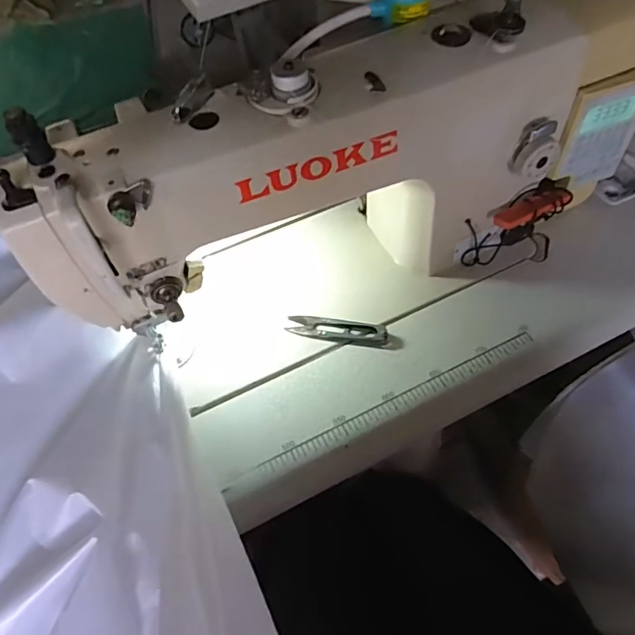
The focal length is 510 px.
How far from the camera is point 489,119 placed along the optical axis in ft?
1.371

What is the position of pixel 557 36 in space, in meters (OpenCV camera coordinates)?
(0.185, -0.217, 0.391)

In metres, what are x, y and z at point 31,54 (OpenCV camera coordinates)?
(-1.258, -1.154, 2.297)

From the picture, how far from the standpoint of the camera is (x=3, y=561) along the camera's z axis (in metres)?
0.392

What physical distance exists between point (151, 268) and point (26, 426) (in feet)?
0.637

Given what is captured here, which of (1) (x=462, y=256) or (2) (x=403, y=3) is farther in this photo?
(1) (x=462, y=256)

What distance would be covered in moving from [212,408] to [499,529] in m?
0.888

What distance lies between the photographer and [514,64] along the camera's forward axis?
39.1 cm

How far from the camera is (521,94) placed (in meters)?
0.415

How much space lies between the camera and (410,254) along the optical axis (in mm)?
532

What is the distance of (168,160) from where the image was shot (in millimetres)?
342

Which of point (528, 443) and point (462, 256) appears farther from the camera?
point (528, 443)

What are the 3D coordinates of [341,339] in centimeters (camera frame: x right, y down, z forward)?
(2.4, 2.2, 50.6)

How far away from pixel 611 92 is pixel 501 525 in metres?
0.939

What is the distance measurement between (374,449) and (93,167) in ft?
1.041

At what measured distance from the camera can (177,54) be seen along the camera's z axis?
2.172 meters

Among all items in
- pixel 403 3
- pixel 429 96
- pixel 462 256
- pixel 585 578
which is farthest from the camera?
pixel 585 578

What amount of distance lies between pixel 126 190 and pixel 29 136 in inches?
2.71

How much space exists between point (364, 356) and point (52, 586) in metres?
0.310

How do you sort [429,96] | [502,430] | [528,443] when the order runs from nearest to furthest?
[429,96]
[528,443]
[502,430]

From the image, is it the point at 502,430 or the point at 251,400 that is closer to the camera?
the point at 251,400

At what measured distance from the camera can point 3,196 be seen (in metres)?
0.328

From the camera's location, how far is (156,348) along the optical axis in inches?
20.27
